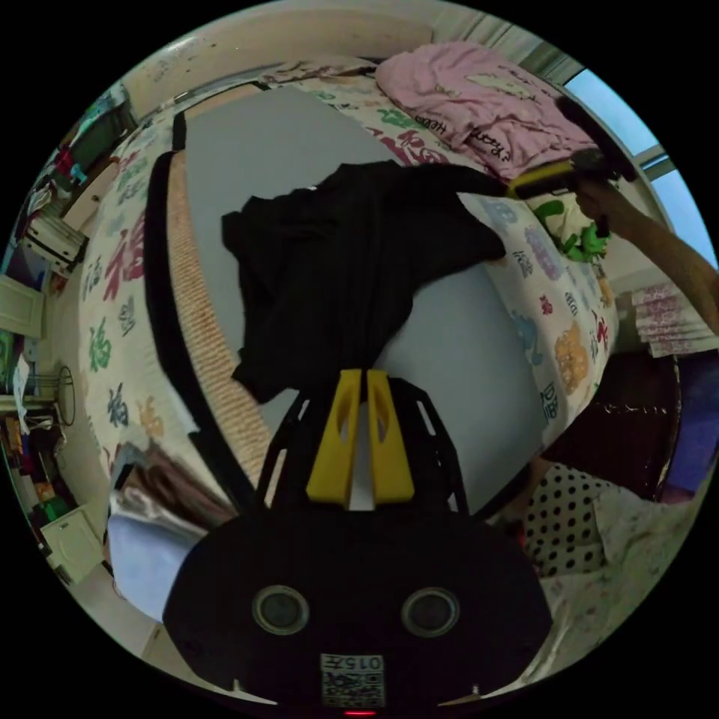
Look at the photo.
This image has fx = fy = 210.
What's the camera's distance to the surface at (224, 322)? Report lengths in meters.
around 0.282 m
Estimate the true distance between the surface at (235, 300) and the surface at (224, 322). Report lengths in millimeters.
around 38 mm
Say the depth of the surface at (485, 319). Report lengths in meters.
around 0.363 m
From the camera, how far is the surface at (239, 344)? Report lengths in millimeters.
around 285 mm
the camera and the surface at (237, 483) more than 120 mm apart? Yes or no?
yes
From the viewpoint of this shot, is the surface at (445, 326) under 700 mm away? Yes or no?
yes
